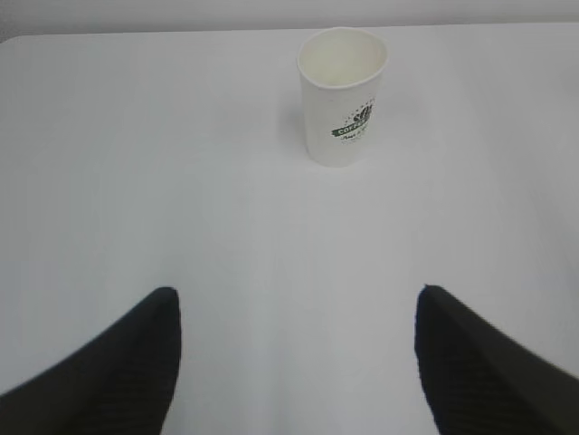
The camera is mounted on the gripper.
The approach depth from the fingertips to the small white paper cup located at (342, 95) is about 11.2 in.
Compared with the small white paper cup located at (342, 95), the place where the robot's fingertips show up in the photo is lower.
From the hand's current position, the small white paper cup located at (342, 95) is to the right.
